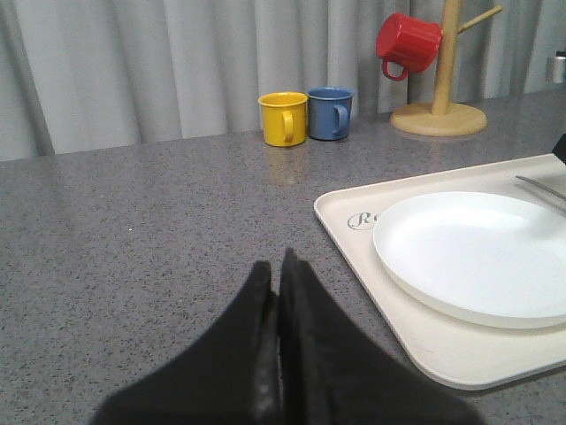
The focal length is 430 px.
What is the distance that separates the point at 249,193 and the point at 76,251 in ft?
0.655

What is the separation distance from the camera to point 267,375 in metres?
0.071

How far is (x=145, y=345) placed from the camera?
0.320 meters

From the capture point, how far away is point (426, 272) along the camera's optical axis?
37.1 cm

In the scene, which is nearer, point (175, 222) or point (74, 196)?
point (175, 222)

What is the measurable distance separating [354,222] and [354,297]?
0.381 ft

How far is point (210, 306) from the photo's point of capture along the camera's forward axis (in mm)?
352

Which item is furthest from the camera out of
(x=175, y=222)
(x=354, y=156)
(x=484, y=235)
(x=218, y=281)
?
(x=354, y=156)

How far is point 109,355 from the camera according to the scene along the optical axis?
31.4 centimetres

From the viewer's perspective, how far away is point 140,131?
28.19 inches

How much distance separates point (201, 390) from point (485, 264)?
0.367 meters

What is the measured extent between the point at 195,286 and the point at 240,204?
14.8 centimetres

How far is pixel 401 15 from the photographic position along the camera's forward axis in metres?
0.638

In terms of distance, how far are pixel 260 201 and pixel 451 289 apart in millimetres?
238

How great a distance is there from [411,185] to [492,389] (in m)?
0.274

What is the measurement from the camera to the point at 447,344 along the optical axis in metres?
0.302

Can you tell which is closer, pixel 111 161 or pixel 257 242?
pixel 257 242

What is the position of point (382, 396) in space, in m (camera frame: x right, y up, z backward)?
(0.014, -0.028, -0.061)

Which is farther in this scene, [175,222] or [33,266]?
[175,222]

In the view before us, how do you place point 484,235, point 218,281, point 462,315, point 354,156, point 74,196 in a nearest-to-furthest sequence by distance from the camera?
point 462,315 < point 218,281 < point 484,235 < point 74,196 < point 354,156

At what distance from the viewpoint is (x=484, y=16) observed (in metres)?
0.644

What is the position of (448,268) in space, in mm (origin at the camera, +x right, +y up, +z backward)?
(141, -65, -373)

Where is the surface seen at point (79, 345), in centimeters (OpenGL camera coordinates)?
(-15.2, -11.3, -32.5)
